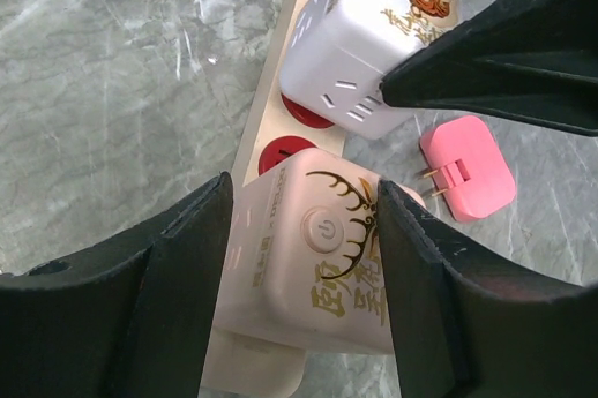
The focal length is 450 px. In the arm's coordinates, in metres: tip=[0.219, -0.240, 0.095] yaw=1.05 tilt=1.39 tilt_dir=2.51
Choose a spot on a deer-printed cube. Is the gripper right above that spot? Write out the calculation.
Deer-printed cube: at (323, 253)
Where the gripper would land: (303, 188)
Gap right in the picture ≈ 0.003 m
Gap up in the picture ≈ -0.023 m
Picture right, in the arm's axes = (cos(yaw), sin(yaw)) = (cos(1.05), sin(1.05)) = (0.498, 0.867)
Picture up, in the arm's axes = (-sin(yaw), cos(yaw)) = (-0.867, 0.498)
Move = gap right * picture right + gap up * picture up = 0.003 * (0.498, 0.867) + (-0.023) * (-0.867, 0.498) = (0.021, -0.009) m
Target = tip + move = (0.219, -0.240) + (0.021, -0.009) = (0.240, -0.249) m
Length of the move = sqrt(0.021^2 + (-0.009)^2) = 0.023 m
Lined up (within 0.02 m)? 0.023 >= 0.02, so no
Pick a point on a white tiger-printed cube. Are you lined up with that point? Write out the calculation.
White tiger-printed cube: at (364, 45)
Where the gripper would land: (303, 188)
Gap right in the picture ≈ 0.011 m
Gap up in the picture ≈ 0.049 m
Picture right, in the arm's axes = (cos(yaw), sin(yaw)) = (cos(1.05), sin(1.05)) = (0.498, 0.867)
Picture up, in the arm's axes = (-sin(yaw), cos(yaw)) = (-0.867, 0.498)
Move = gap right * picture right + gap up * picture up = 0.011 * (0.498, 0.867) + 0.049 * (-0.867, 0.498) = (-0.037, 0.034) m
Target = tip + move = (0.219, -0.240) + (-0.037, 0.034) = (0.182, -0.206) m
Length of the move = sqrt((-0.037)^2 + 0.034^2) = 0.050 m
Lined up (within 0.02 m)? 0.050 >= 0.02, so no
